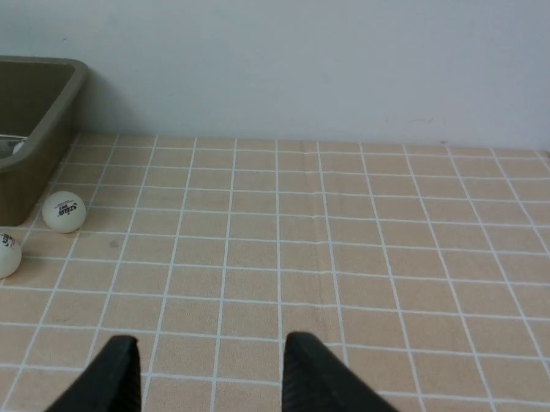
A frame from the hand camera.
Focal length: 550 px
[INFO] width (the matte white table tennis ball at column 62, row 207) (centimeters): 4
[INFO] measured depth of the matte white table tennis ball at column 62, row 207 (centimeters): 51
